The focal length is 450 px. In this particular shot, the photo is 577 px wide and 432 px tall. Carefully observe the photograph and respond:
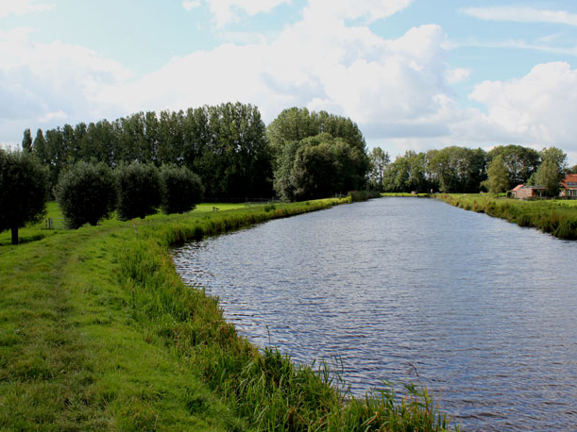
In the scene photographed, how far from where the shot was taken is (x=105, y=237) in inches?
951

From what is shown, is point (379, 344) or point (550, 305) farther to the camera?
point (550, 305)

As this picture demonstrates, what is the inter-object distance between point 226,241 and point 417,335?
68.9 feet

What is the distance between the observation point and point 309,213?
63.9 m

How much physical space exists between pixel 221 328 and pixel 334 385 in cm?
292

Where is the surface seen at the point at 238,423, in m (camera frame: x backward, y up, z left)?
(-6.61, -3.02, 0.74)

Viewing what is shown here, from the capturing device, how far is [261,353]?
1074 cm

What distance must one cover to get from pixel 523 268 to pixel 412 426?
60.2 ft

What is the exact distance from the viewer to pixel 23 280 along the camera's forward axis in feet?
40.3

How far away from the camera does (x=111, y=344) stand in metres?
8.26

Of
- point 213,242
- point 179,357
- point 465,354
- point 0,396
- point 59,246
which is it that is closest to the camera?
point 0,396

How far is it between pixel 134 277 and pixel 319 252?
13.9m

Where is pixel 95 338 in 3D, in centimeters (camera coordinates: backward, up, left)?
(-851, -237, 373)

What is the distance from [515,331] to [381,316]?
143 inches

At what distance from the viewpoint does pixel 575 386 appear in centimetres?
987

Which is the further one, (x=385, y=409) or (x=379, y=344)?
(x=379, y=344)

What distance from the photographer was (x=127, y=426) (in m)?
5.57

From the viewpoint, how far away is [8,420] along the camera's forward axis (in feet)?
17.7

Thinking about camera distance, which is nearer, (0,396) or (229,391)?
(0,396)

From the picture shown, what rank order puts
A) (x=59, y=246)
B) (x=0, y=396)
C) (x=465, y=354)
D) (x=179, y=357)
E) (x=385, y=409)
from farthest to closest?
(x=59, y=246) > (x=465, y=354) > (x=179, y=357) > (x=385, y=409) > (x=0, y=396)

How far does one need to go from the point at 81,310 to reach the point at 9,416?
491 centimetres

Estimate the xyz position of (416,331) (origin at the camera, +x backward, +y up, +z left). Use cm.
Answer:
(-1290, -321, -354)

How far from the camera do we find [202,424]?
243 inches
